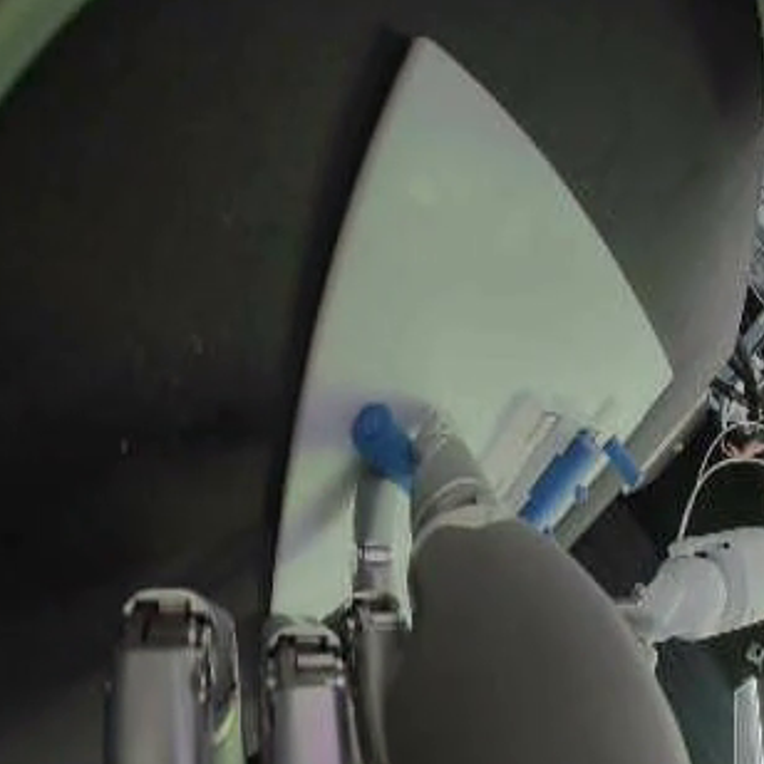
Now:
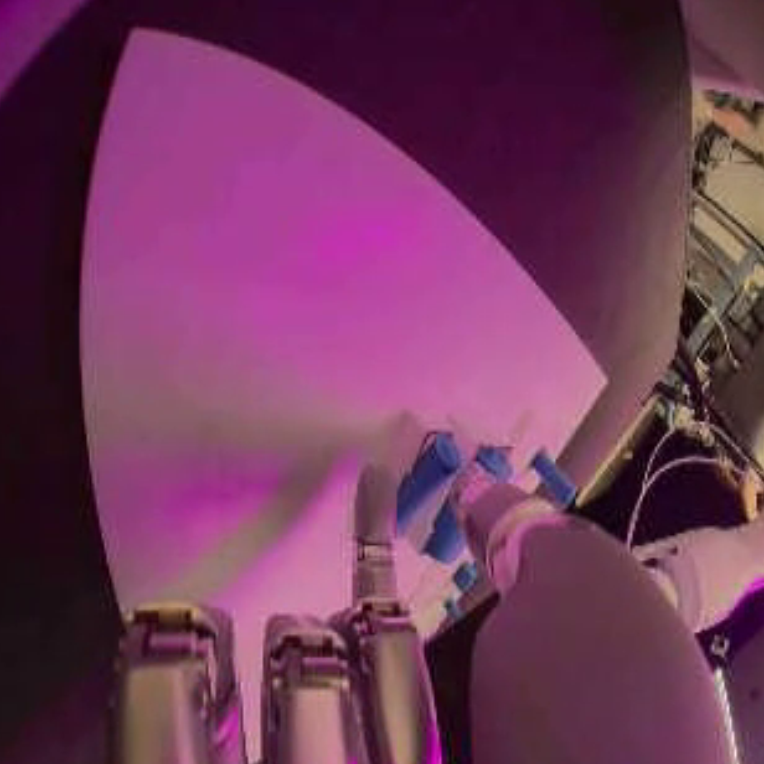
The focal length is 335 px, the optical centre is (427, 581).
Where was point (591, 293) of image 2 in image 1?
[670, 298]
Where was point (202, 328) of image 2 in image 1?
[409, 297]
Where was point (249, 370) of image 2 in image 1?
[432, 339]
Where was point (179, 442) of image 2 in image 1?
[369, 388]
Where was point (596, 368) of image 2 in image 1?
[665, 363]
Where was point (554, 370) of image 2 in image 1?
[634, 364]
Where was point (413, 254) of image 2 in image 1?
[555, 264]
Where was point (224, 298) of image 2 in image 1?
[430, 277]
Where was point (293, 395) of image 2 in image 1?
[456, 365]
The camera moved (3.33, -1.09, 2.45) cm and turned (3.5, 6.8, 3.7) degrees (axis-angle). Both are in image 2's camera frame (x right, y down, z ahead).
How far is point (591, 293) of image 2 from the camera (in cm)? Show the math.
Match in image 1: (670, 298)
Lens distortion: too large to triangulate
Estimated depth ≈ 16.4 cm
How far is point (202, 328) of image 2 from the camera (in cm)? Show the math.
Match in image 1: (409, 297)
Lens distortion: too large to triangulate
Estimated depth ≈ 5.9 cm
